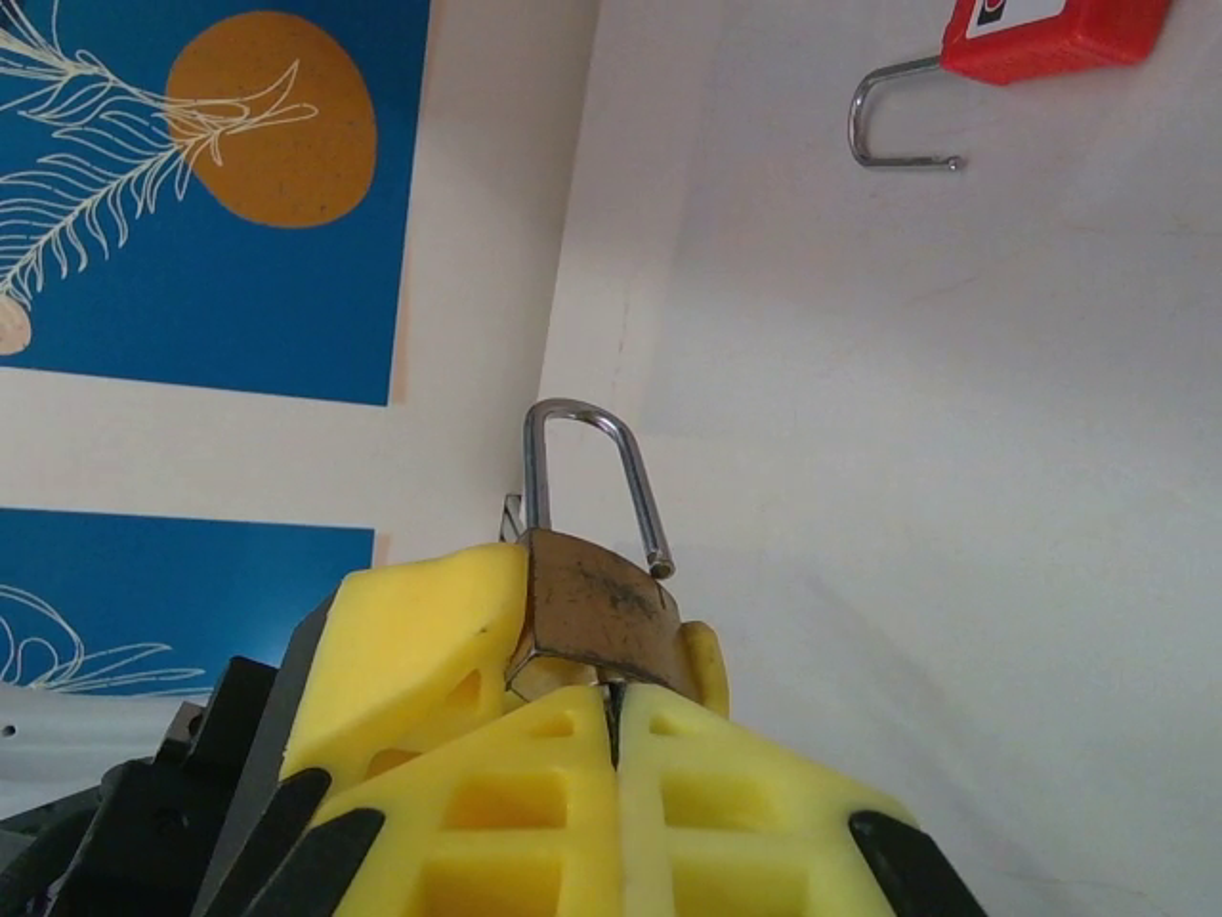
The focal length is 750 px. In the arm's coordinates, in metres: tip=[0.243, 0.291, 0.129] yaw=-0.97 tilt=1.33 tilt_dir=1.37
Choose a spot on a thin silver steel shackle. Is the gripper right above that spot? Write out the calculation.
Thin silver steel shackle: at (907, 125)
Going straight down, the gripper lands: right of the picture
Error right in the picture: about -0.054 m
Error up in the picture: about 0.172 m
Picture right, in the arm's axes = (cos(yaw), sin(yaw)) = (cos(-0.97), sin(-0.97)) = (0.565, -0.825)
Picture up, in the arm's axes = (-sin(yaw), cos(yaw)) = (0.825, 0.565)
Move = error right * picture right + error up * picture up = -0.054 * (0.565, -0.825) + 0.172 * (0.825, 0.565) = (0.111, 0.142) m
Goal = tip + move = (0.243, 0.291) + (0.111, 0.142) = (0.354, 0.433) m
Distance to move = sqrt(0.111^2 + 0.142^2) = 0.180 m
Lined up (within 0.02 m)? 0.180 >= 0.02, so no
